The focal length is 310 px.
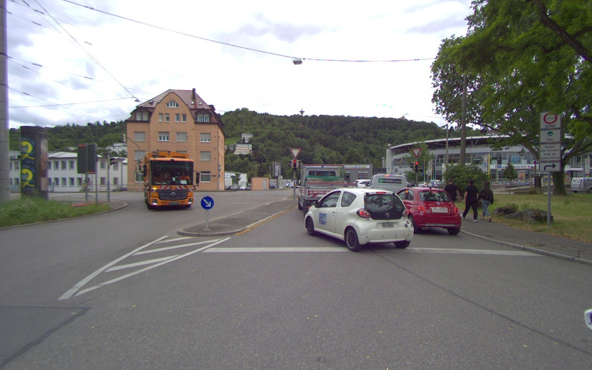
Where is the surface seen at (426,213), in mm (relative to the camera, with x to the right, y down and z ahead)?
(4141, 881, 10013)

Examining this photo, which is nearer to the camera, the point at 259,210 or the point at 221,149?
the point at 259,210

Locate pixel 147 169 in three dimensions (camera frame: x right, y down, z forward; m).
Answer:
(-8.98, -0.88, 18.92)

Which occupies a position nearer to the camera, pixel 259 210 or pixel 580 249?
pixel 580 249

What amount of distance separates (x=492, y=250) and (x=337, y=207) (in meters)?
4.01

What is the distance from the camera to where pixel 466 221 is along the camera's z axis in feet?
41.2

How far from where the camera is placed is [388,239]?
736 cm

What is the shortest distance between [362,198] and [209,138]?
173ft

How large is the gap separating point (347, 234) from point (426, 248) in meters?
2.12

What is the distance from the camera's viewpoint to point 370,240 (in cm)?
717

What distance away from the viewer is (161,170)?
18.4 metres

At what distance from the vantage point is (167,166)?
1879cm

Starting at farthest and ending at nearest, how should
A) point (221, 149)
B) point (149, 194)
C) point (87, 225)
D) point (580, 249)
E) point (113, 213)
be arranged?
point (221, 149)
point (149, 194)
point (113, 213)
point (87, 225)
point (580, 249)

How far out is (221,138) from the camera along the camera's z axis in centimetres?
6788

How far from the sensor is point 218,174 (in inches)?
2423

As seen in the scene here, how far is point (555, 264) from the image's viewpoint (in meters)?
6.81

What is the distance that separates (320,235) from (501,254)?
451 cm

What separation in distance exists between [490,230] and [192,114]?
53947 millimetres

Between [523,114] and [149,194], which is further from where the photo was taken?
[523,114]

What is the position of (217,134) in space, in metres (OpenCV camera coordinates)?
(-15.21, -9.34, 60.86)

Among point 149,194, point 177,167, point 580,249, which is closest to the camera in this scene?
point 580,249

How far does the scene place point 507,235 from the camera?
9.90 metres

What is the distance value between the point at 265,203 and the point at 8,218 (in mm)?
11585
